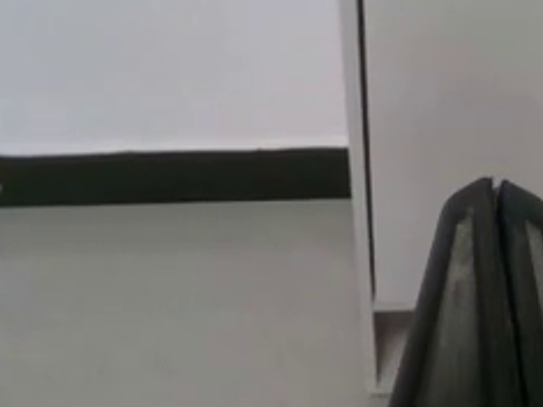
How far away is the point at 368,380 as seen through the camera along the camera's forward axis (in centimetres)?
56.5

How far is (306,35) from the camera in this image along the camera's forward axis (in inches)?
23.90

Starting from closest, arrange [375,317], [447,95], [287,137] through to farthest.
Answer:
[447,95] < [375,317] < [287,137]

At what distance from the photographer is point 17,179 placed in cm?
72.3

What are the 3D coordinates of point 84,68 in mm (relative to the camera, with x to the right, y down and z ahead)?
(-145, -109, 652)

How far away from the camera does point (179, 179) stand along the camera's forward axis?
70.9 cm

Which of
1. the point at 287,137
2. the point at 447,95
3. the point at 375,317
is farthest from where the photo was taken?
the point at 287,137

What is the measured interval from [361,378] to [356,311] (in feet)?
0.20

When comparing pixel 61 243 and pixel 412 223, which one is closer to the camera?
pixel 412 223

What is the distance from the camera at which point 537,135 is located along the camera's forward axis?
0.38 meters

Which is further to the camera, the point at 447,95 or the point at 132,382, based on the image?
the point at 132,382

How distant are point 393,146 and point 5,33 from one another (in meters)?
0.37

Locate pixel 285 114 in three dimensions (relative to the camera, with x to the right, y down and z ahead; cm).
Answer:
(1.5, -7.7, 66.2)

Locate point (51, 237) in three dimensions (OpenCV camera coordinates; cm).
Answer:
(-19.3, 3.1, 73.3)

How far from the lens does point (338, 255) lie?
0.67 metres

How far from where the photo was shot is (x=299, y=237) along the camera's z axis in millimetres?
690

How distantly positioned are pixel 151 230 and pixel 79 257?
65 mm

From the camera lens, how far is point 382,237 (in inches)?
17.50

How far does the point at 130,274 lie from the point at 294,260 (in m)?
0.14

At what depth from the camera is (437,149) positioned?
1.293 ft

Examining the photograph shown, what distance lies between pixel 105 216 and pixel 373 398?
0.31 meters

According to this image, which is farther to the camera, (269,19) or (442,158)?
(269,19)

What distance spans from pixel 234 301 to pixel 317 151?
0.493 feet
